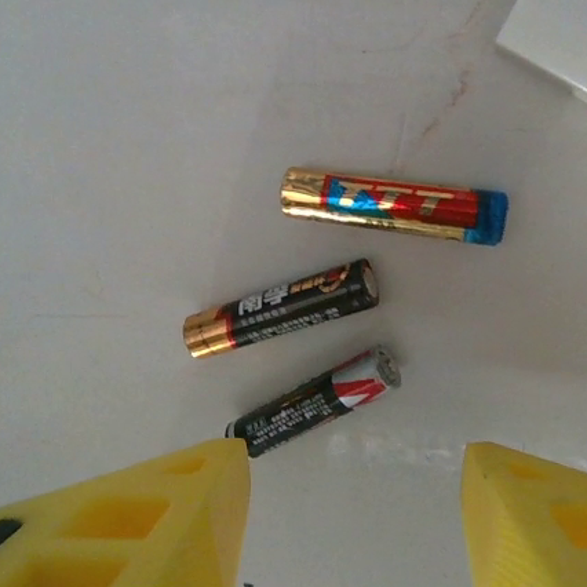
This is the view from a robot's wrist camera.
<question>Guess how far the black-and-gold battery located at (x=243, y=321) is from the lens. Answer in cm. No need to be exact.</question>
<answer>About 11 centimetres.</answer>
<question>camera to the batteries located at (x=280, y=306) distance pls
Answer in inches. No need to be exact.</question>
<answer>About 4 inches.</answer>
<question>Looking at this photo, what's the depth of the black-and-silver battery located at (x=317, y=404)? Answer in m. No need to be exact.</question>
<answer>About 0.11 metres.</answer>
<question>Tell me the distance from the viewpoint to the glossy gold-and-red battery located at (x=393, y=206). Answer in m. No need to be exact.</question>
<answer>About 0.10 metres.</answer>
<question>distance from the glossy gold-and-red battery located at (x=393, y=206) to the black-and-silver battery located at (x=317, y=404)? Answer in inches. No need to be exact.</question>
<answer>About 2 inches.</answer>
